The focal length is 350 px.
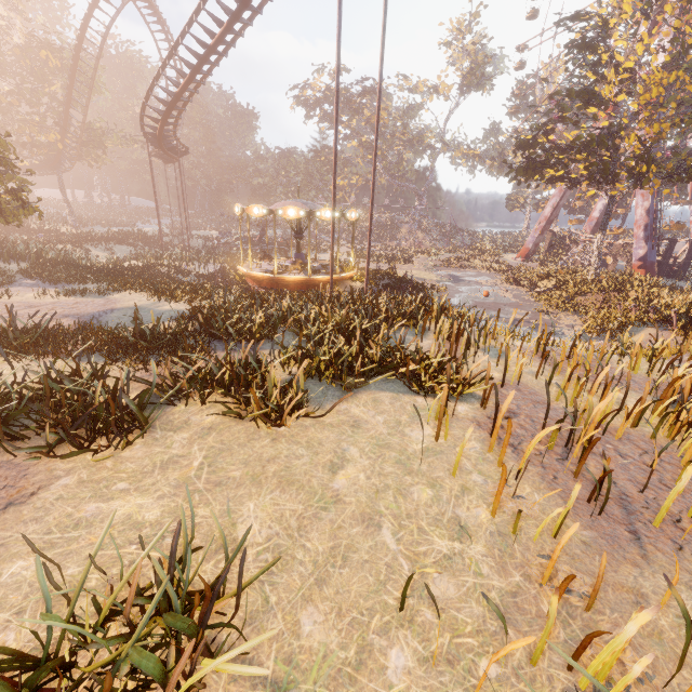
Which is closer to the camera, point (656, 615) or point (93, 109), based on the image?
point (656, 615)

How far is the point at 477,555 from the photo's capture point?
169 inches

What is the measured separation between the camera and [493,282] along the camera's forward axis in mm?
31500

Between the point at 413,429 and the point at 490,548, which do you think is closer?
the point at 490,548

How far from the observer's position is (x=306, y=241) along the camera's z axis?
45219 millimetres

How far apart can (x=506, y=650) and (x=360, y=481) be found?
9.60 feet

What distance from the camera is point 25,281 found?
52.4ft

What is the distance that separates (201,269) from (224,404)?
2373cm

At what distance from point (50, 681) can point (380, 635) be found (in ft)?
9.07

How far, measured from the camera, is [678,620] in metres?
3.74

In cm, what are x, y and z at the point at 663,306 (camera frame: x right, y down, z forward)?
(1533, -191, 1672)

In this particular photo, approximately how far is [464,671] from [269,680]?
1752 millimetres

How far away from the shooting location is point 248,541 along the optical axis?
14.0 feet

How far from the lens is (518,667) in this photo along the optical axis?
3221mm

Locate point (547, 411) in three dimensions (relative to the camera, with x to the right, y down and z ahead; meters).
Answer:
(3.69, 1.20, 6.34)

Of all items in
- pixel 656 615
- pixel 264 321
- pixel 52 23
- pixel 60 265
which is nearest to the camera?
pixel 656 615

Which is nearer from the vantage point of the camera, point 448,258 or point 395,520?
point 395,520

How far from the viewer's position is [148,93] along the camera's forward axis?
870 inches

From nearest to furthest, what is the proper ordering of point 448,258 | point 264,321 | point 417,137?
point 264,321 < point 448,258 < point 417,137

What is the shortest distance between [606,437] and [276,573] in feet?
22.0

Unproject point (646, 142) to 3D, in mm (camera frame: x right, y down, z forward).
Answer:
(17764, -12067, 20484)

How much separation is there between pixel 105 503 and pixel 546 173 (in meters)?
31.1

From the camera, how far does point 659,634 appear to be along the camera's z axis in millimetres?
3588
